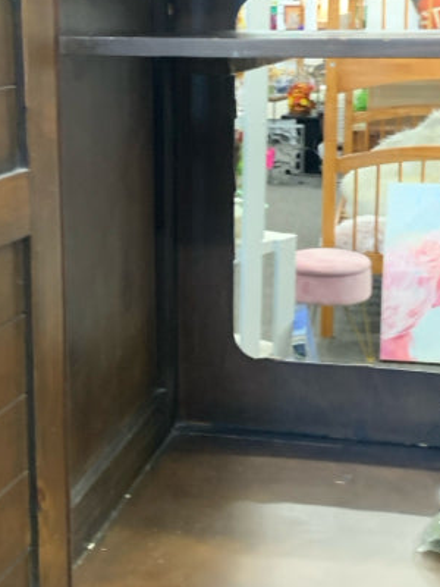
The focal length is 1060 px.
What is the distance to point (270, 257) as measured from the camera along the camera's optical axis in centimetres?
178

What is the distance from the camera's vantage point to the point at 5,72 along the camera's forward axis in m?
1.08

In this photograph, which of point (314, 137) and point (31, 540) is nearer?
point (31, 540)

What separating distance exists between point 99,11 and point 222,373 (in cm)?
67

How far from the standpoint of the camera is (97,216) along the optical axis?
1532 mm

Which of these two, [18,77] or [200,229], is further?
[200,229]

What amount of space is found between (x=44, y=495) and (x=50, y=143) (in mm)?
398

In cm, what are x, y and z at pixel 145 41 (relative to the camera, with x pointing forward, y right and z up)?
(124, -9, 30)

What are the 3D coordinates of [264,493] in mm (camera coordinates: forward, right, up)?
(1653, 70, -306)

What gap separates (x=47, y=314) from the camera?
3.90 feet

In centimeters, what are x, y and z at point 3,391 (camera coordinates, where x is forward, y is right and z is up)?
(113, -23, -10)

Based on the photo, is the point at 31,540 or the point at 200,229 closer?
the point at 31,540

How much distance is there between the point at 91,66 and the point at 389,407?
749 mm

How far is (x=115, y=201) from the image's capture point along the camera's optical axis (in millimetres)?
1594

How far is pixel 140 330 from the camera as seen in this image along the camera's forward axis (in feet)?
5.72

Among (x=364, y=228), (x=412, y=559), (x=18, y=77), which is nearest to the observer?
(x=18, y=77)

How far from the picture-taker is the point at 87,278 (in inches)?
59.3

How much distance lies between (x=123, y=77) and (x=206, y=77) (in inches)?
7.0

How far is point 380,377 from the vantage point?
1.76m

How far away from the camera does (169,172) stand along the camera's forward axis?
1771 mm

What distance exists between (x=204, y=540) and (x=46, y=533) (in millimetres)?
336

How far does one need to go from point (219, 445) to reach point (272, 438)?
0.09m

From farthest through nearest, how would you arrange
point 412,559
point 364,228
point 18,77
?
1. point 364,228
2. point 412,559
3. point 18,77
